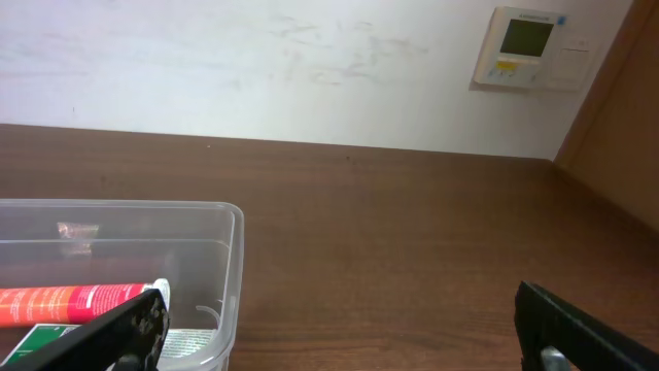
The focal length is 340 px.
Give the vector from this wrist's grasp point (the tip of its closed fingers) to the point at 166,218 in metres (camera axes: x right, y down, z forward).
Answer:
(-0.125, -0.008, 0.165)

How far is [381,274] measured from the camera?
0.35 metres

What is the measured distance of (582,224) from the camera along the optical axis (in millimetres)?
492

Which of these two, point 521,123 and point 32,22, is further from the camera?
point 521,123

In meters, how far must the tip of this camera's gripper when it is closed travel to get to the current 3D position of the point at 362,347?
0.21

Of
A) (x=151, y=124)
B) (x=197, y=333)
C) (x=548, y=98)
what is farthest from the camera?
(x=548, y=98)

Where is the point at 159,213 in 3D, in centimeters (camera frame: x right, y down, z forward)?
(-12.9, 2.3, 25.7)

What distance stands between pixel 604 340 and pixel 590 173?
0.72 metres

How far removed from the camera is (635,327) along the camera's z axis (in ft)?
1.07

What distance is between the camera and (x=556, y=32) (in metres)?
0.56

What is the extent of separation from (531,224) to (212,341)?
0.47 meters

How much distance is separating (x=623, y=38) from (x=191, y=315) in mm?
779

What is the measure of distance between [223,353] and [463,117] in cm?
60.1

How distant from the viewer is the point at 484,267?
1.243 ft

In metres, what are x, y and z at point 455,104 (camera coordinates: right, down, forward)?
(0.241, -0.149, 0.621)

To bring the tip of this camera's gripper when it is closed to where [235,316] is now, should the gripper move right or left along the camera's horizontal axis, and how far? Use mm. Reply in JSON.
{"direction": "left", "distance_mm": 50}

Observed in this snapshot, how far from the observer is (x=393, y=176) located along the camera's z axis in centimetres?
55.1

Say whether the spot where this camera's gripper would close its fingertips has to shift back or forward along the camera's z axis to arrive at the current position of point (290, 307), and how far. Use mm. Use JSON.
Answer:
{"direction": "forward", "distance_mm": 204}

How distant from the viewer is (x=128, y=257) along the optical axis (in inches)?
10.92

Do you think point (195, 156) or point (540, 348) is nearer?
point (540, 348)

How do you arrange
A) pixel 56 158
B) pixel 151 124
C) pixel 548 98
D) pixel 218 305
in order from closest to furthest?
pixel 218 305 < pixel 56 158 < pixel 151 124 < pixel 548 98

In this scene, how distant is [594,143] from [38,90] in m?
0.98

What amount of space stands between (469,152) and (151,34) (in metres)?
0.60

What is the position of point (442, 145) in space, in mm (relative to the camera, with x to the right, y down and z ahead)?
(229, -77, 662)

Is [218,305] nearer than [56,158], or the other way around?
[218,305]

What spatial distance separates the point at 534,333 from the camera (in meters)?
0.08

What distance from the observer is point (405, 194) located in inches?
19.81
